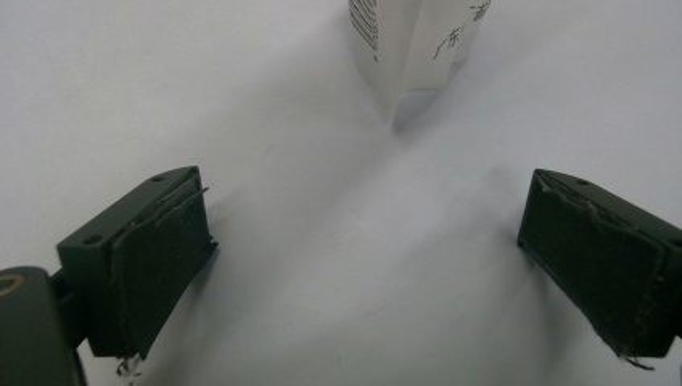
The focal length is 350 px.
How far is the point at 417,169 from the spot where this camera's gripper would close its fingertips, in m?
0.031

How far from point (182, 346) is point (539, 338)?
4.57 inches

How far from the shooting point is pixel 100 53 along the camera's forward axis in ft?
0.501

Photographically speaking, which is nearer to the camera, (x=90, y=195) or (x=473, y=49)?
(x=90, y=195)

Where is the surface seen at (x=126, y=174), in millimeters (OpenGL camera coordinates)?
(-83, 7, -133)

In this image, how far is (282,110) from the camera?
5.63 inches

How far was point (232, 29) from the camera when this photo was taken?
0.157m

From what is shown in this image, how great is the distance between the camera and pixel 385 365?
0.363 feet

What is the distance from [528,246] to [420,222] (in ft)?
0.118

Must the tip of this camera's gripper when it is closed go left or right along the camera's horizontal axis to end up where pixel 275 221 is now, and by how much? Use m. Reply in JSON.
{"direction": "left", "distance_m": 0.033}

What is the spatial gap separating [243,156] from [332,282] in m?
0.059

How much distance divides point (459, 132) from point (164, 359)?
0.133 meters

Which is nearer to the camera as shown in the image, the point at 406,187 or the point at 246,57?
the point at 406,187

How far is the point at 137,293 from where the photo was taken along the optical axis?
0.071 metres

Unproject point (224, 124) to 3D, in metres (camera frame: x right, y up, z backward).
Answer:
(-0.047, 0.028, -0.141)

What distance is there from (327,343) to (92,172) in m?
0.110

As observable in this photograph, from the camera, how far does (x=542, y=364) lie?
0.111 metres

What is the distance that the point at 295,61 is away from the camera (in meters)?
0.152

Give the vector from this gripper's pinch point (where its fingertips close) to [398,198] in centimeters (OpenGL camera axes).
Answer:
(1.1, 0.0, -1.8)

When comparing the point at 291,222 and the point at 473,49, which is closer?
the point at 291,222

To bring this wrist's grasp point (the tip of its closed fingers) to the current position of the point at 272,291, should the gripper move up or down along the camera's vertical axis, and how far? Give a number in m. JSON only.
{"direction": "down", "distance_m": 0.032}

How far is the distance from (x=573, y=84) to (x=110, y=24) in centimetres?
20.7

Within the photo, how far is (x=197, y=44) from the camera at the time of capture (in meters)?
0.155

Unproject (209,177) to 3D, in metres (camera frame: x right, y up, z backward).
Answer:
(-0.050, 0.006, -0.133)

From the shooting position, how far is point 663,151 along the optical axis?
5.42 inches
